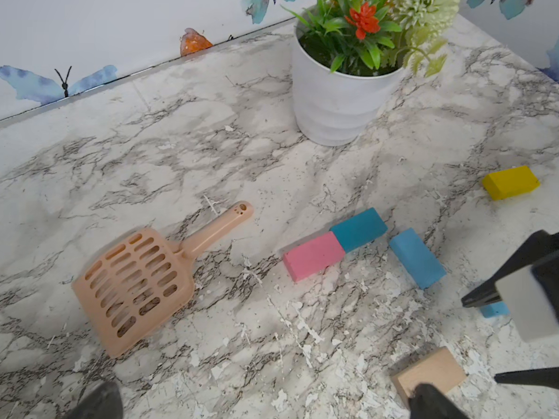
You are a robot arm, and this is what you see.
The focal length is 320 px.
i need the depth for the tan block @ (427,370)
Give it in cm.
29.4 cm
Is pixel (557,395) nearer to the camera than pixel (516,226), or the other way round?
pixel (557,395)
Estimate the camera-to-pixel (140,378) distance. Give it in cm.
27.2 cm
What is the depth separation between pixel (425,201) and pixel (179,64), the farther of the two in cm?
7.5 cm
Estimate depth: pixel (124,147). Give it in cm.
39.3 cm
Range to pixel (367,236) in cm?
35.1 cm
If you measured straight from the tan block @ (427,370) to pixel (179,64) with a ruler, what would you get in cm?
48.3 cm
